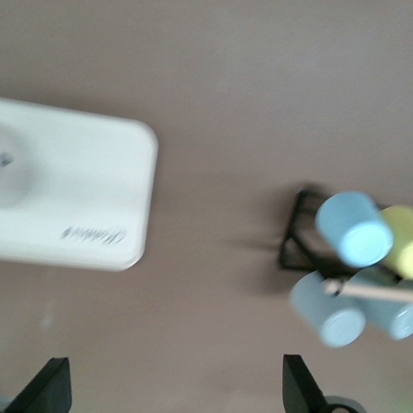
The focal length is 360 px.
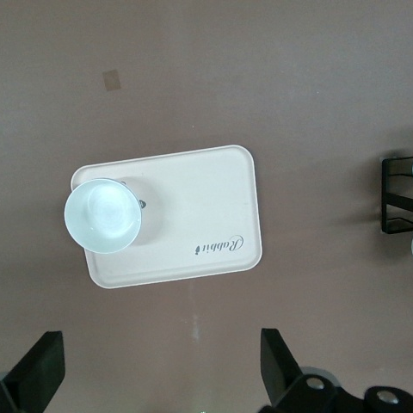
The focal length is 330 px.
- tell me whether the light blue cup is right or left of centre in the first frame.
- Right
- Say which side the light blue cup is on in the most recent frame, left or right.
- Left
